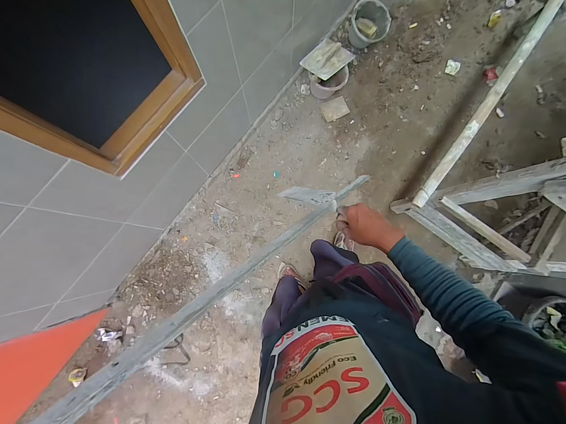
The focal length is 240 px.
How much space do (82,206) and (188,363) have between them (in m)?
1.061

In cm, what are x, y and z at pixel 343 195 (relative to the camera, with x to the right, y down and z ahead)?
(19.6, -5.4, 77.7)

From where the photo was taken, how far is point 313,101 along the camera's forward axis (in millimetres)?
1525

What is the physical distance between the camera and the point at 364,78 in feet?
5.104

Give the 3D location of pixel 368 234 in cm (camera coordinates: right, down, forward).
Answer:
(16.7, 4.3, 46.7)

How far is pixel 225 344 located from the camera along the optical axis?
135.2cm

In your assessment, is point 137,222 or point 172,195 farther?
point 172,195

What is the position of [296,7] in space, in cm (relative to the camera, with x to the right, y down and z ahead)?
(5.8, -90.7, 106.0)

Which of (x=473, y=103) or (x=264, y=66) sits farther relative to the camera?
(x=473, y=103)

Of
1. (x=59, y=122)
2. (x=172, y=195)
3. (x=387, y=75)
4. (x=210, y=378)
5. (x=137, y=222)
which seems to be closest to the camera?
(x=59, y=122)

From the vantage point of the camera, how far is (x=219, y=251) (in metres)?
1.403

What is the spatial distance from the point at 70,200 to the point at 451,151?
150.9 cm

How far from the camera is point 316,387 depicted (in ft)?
0.845

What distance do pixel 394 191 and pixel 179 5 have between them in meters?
1.325

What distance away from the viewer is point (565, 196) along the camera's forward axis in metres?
0.607

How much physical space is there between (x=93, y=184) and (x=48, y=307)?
55.1 centimetres

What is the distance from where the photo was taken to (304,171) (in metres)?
1.504

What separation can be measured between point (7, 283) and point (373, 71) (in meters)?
1.997

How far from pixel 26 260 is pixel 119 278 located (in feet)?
1.945

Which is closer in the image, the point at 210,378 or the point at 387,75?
the point at 210,378

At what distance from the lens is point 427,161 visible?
1481 millimetres

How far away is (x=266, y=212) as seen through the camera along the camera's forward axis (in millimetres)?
1453

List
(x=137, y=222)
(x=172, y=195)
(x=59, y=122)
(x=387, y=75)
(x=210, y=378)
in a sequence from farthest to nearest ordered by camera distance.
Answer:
(x=387, y=75) > (x=210, y=378) > (x=172, y=195) > (x=137, y=222) > (x=59, y=122)
